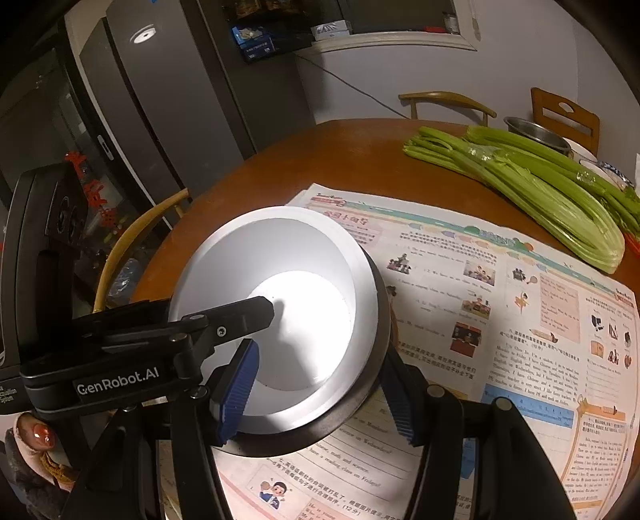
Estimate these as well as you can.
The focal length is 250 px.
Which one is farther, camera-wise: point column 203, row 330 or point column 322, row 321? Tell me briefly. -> Point column 322, row 321 lies farther out.
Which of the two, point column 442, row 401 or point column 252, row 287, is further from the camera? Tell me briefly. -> The more distant is point column 252, row 287.
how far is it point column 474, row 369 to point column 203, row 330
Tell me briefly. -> roughly 18.7 cm
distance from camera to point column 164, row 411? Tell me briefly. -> Its depth is about 6.7 cm.
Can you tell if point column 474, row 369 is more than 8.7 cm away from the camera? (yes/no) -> yes
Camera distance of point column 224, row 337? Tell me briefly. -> About 11.4 cm from the camera.
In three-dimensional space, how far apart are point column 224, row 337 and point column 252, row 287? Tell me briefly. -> Approximately 5.2 cm.
